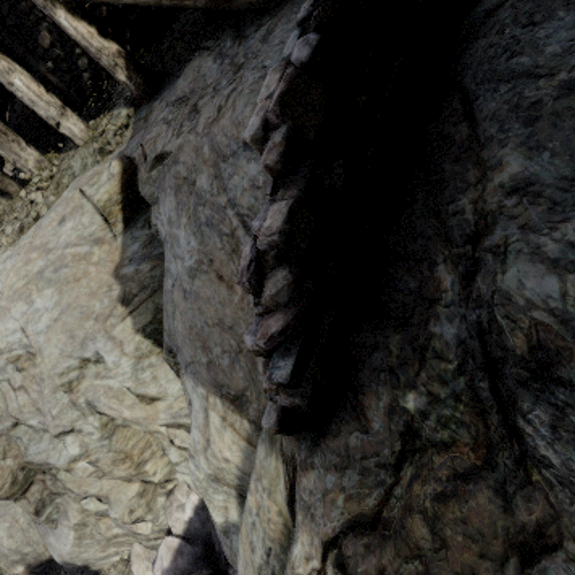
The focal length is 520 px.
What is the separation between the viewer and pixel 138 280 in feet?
24.1

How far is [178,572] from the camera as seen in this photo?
8.02 meters

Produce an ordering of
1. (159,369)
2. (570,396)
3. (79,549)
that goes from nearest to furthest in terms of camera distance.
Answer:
1. (570,396)
2. (159,369)
3. (79,549)

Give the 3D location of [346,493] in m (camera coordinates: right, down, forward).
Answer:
(0.21, 0.78, 1.95)

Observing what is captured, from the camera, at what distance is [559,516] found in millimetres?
1494

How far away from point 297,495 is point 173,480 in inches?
299

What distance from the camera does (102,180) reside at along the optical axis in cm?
770

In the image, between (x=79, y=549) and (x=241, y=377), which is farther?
(x=79, y=549)

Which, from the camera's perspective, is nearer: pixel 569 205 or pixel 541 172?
pixel 569 205

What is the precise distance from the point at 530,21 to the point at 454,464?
85.4 inches

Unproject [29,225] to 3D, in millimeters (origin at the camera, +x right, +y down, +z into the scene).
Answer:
(-5235, -1241, 10025)

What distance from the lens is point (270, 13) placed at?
586cm

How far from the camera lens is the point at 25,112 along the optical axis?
39.5 feet

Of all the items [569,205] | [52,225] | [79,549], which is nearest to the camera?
[569,205]

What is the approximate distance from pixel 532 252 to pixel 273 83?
4.31 feet

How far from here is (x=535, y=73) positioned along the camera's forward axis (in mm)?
2461

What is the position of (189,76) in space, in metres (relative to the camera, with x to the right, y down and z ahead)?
(-1.30, -2.72, 6.75)

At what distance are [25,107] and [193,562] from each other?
10.7 metres

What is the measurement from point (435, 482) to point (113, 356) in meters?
6.25

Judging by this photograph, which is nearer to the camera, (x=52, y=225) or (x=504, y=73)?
(x=504, y=73)

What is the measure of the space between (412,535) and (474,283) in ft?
3.16

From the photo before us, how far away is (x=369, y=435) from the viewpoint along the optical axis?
6.72ft

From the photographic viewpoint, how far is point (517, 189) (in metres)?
2.19
